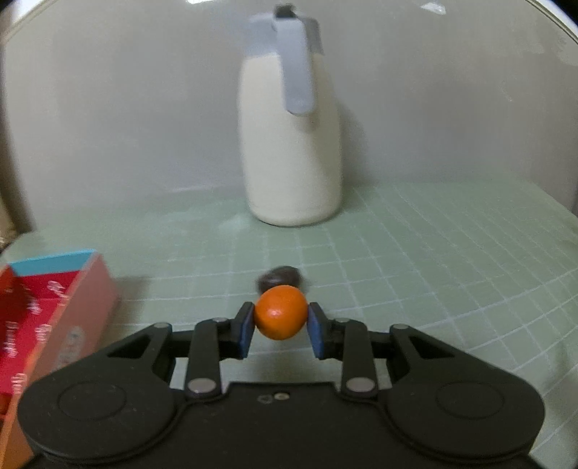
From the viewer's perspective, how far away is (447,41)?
0.323 metres

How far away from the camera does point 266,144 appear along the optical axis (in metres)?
0.282

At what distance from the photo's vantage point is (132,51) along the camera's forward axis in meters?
0.317

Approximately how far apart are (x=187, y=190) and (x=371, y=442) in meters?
0.469

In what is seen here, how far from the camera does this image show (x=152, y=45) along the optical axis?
318mm

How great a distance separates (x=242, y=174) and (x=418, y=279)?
1.066 ft

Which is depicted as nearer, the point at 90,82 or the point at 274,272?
the point at 274,272

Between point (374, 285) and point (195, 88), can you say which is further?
point (195, 88)

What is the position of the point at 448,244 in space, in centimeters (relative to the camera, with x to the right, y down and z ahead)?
(18.7, 0.1, 26.7)

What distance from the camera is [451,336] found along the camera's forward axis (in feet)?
0.542

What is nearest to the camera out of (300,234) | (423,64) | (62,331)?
(62,331)

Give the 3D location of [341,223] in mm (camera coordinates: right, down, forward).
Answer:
(71, -26, 332)

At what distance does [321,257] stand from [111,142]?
1.388 ft

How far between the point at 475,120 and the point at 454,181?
0.469 ft

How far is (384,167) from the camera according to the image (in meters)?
0.445

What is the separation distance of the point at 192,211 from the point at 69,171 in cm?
30.9

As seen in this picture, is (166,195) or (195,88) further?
(166,195)

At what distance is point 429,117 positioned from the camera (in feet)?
1.312

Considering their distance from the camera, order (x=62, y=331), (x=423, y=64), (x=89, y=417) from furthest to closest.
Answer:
(x=423, y=64)
(x=62, y=331)
(x=89, y=417)

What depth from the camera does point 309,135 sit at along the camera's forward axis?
27.3 cm

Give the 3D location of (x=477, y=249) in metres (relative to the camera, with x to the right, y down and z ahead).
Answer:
(0.223, 0.006, 0.252)

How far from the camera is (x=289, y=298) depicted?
13.4 cm

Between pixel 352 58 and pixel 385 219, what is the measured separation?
10.67 inches
